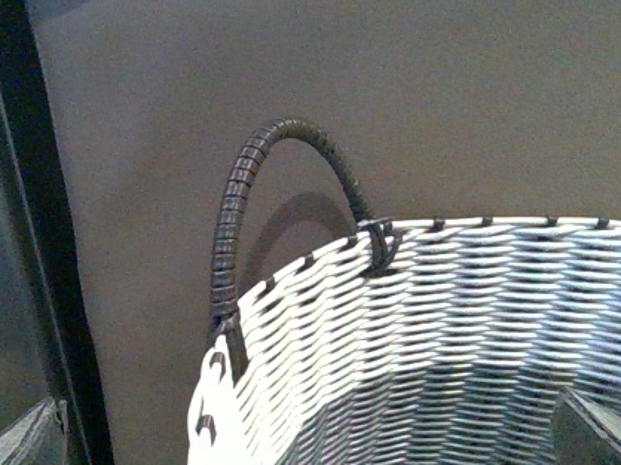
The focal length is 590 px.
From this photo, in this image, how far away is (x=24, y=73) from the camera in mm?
353

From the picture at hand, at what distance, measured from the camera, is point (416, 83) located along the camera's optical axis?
374 millimetres

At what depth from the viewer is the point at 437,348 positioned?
43.6 centimetres

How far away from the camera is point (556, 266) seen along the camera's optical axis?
416 mm

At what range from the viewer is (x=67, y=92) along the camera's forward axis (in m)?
0.357

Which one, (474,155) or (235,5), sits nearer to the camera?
(235,5)

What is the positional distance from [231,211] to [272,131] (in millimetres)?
49

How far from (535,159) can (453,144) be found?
56mm

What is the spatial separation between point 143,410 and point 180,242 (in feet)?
0.543

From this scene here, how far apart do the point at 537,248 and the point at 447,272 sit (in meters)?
0.060

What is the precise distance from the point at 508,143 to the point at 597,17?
8.3 cm

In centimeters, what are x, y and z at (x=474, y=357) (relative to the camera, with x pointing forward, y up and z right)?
(44.6, -9.3, 12.0)

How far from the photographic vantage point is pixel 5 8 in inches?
13.05

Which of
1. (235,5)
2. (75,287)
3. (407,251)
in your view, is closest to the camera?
(235,5)

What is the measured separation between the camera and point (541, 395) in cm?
46.6

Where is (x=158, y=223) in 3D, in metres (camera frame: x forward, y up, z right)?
(0.400, 0.006, -0.105)

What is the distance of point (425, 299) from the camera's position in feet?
1.348

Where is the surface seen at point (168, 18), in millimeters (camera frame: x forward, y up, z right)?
(343, 123, -82)

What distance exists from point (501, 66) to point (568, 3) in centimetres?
4.7

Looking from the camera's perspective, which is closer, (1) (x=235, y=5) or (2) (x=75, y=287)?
(1) (x=235, y=5)

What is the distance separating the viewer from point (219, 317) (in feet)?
0.862

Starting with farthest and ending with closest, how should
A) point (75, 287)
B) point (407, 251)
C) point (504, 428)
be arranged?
point (504, 428), point (75, 287), point (407, 251)

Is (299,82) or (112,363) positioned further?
(112,363)
